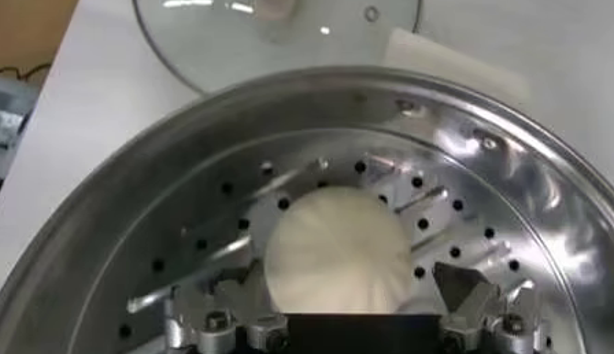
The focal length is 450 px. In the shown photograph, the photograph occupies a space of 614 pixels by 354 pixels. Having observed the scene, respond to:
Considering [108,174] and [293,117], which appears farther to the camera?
[293,117]

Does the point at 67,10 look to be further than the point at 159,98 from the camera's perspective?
Yes

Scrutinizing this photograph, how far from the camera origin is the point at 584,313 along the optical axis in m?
0.216

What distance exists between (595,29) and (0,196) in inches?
23.70

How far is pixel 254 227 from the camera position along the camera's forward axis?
0.861ft

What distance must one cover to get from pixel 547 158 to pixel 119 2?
40.3cm

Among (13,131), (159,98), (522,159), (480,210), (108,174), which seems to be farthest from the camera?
(13,131)

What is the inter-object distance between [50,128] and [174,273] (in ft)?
0.777

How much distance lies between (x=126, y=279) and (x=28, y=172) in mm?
212

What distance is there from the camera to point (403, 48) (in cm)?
22.9

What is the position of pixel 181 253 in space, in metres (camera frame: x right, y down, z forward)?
(-0.071, 0.043, 0.259)

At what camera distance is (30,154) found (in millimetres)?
403

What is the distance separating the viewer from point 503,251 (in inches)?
10.05

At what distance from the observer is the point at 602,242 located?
201mm

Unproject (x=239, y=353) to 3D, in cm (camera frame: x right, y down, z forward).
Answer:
(-2.2, 5.6, 14.6)

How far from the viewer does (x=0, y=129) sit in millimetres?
943

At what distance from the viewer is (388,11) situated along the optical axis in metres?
0.444

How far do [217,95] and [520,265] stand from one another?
19.3 cm

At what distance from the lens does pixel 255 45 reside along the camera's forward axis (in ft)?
1.404

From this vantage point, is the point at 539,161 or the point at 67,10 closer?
the point at 539,161

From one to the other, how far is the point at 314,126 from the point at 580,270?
156 millimetres

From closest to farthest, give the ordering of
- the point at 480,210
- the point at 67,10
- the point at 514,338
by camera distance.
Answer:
the point at 514,338 < the point at 480,210 < the point at 67,10

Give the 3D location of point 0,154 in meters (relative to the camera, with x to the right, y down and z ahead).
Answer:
(-0.619, -0.046, 0.931)
